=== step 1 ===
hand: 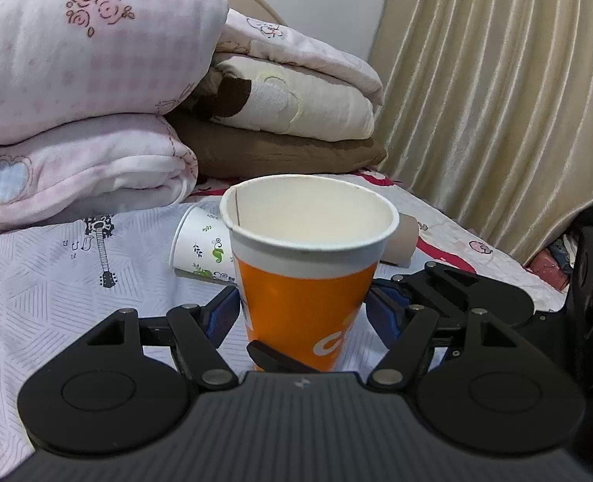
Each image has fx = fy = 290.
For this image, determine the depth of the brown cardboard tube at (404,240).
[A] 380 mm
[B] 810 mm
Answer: A
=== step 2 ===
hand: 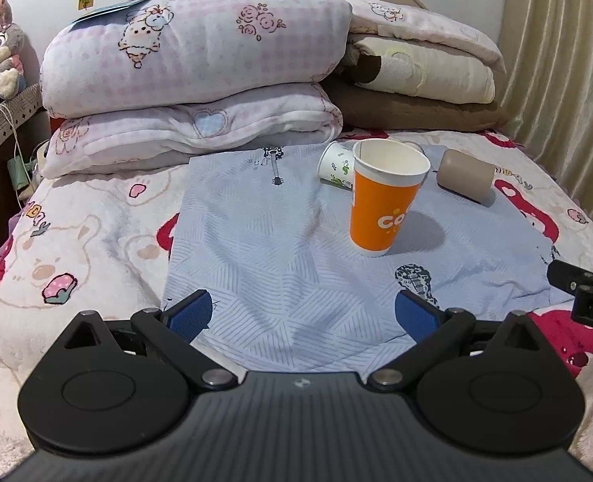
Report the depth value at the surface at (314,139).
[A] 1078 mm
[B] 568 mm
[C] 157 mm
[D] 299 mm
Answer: B
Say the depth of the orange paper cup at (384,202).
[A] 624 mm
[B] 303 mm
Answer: B
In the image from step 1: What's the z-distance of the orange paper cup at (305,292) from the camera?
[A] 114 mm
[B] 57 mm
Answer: A
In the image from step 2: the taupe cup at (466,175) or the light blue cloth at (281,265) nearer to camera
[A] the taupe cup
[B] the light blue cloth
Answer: B
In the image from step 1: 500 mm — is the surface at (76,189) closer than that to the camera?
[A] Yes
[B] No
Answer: A
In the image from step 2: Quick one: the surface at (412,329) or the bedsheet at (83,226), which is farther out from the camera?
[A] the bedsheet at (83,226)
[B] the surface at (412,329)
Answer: A
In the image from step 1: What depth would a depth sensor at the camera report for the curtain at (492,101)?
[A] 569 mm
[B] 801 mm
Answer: B
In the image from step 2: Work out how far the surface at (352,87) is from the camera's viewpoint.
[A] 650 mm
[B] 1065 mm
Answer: A
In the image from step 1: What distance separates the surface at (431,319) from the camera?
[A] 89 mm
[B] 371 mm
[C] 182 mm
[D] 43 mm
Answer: A
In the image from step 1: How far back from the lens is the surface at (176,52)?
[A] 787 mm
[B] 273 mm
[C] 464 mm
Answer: B
